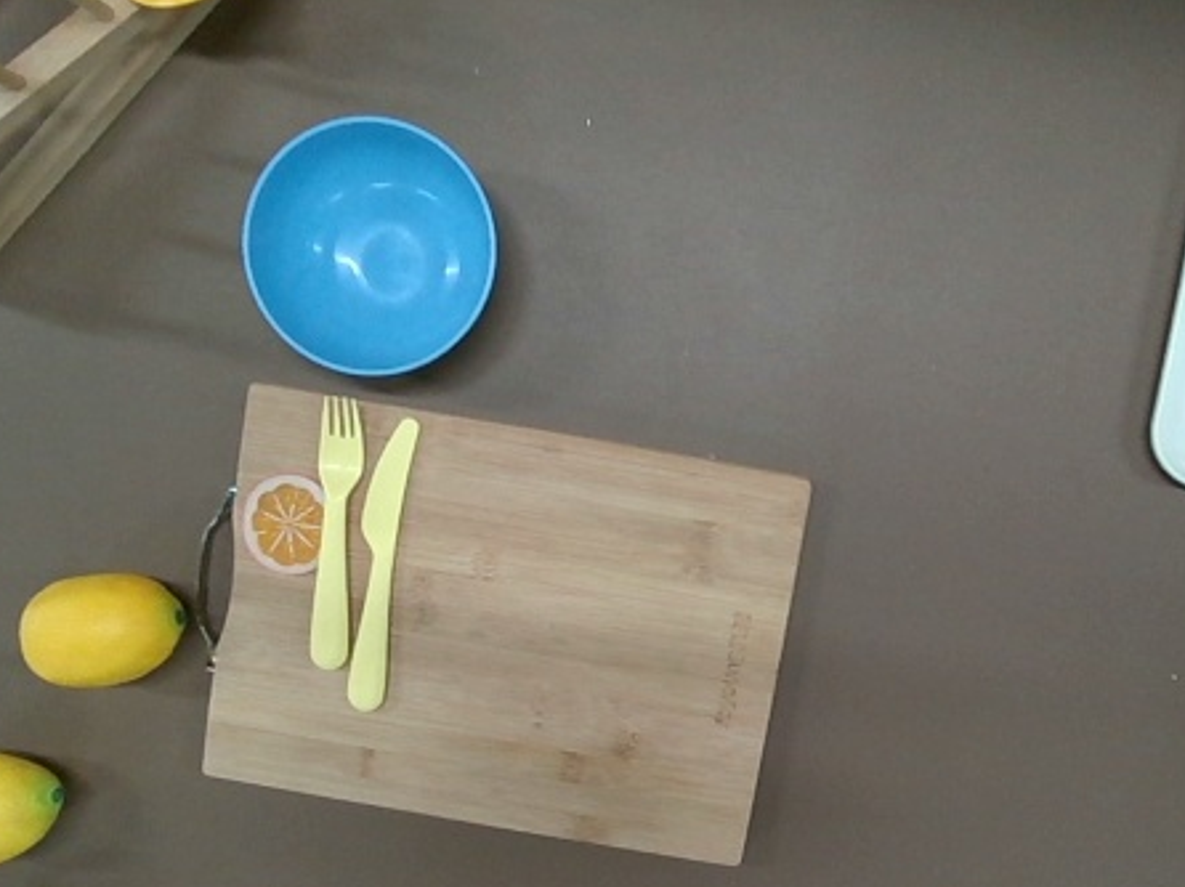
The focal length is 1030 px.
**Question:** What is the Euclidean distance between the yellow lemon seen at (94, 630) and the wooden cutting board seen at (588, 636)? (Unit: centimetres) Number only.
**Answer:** 27.3

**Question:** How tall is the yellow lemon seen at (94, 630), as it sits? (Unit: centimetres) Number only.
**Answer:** 5.5

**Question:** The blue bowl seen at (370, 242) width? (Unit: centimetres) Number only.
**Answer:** 13.5

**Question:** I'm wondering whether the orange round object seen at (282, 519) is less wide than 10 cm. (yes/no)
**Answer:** yes

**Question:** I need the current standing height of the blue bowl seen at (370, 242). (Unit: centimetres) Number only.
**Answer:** 4.6

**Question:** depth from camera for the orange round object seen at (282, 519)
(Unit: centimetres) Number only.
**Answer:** 59.8

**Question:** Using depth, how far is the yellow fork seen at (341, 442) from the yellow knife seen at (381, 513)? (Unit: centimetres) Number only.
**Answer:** 4.7

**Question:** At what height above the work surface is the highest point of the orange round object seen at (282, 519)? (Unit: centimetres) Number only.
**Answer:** 1.6

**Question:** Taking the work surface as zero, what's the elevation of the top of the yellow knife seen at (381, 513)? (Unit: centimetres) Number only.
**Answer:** 1.7

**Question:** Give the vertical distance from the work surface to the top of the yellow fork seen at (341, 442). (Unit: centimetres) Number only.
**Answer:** 1.9

